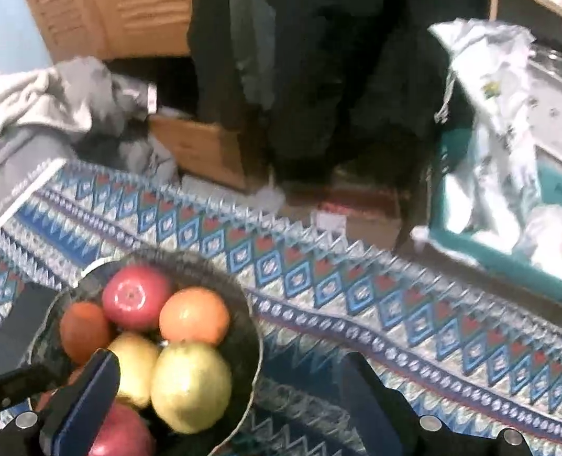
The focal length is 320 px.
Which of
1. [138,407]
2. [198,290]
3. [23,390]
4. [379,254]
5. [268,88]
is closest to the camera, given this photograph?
[23,390]

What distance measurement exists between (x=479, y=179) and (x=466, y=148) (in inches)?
3.57

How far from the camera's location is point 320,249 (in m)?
0.35

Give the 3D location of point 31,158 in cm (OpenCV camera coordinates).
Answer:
(-44.3, -14.5, 45.2)

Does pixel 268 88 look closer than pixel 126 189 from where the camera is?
No

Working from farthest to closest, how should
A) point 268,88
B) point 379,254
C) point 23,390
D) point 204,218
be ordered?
1. point 268,88
2. point 204,218
3. point 379,254
4. point 23,390

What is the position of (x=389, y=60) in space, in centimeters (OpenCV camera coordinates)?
(19.0, -28.0, 46.9)

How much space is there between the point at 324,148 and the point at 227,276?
0.34 meters

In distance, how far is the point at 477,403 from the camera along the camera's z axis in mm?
246

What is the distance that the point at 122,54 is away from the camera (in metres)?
0.71

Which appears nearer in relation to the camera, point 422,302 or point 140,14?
point 422,302

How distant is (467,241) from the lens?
1.286 feet

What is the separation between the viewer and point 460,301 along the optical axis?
0.972 ft

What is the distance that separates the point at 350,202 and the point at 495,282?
380 millimetres

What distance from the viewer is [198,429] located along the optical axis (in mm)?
213

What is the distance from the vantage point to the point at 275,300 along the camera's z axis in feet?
1.08

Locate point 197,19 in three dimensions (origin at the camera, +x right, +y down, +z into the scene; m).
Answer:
(-0.129, -0.383, 0.484)

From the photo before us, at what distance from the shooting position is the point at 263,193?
3.085ft

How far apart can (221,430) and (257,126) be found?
2.374 ft

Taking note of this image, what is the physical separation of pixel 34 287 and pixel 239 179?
0.61 meters

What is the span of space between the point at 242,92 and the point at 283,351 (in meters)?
0.46

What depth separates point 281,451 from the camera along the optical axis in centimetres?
21.6

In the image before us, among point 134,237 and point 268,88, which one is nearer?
point 134,237
